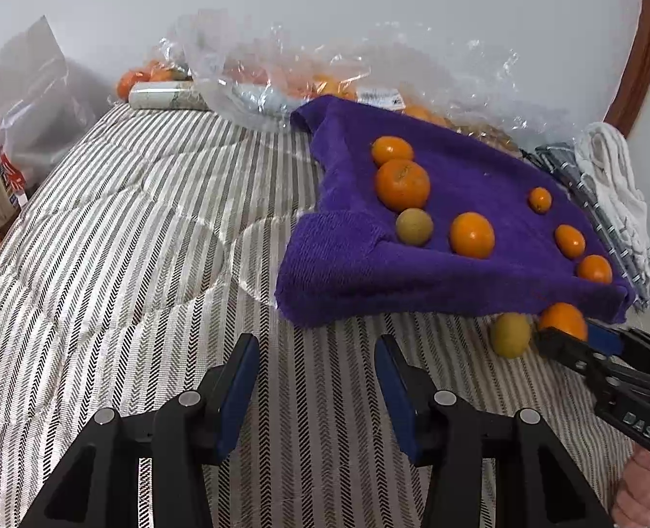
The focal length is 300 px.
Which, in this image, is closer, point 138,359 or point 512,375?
point 138,359

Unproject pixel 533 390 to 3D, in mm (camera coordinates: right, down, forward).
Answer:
(131, 78, 140)

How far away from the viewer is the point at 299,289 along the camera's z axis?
128 millimetres

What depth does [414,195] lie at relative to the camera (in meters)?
0.19

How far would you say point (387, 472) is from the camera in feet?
0.33

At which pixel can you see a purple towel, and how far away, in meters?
(466,267), 0.139 meters

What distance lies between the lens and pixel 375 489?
0.09 m

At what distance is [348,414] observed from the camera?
0.375ft

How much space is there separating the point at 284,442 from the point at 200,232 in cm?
12.1

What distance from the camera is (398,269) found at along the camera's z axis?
12.8 cm

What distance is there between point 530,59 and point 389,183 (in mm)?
430

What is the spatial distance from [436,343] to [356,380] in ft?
0.17

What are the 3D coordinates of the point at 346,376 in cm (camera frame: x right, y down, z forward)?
(1.0, 5.0, 12.6)

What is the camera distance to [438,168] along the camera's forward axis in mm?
280

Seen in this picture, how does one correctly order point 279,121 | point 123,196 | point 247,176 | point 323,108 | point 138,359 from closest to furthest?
point 138,359
point 123,196
point 247,176
point 323,108
point 279,121

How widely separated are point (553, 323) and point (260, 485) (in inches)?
7.46

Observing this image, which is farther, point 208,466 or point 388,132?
point 388,132

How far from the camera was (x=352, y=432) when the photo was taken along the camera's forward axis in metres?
0.11
